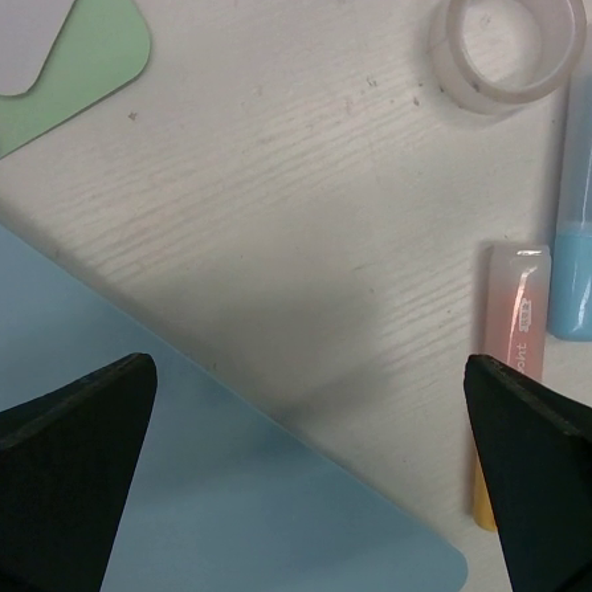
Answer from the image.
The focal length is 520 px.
<question>Suppose the tape roll was the goal and the gripper had been traveling to the right as the camera sees it. Has it overshot or stopped short?</question>
<answer>stopped short</answer>
<question>If the image is split into two equal columns numbered 0 and 1 from the left, which holds the tape roll, column 1 or column 0?</question>
<answer>column 1</answer>
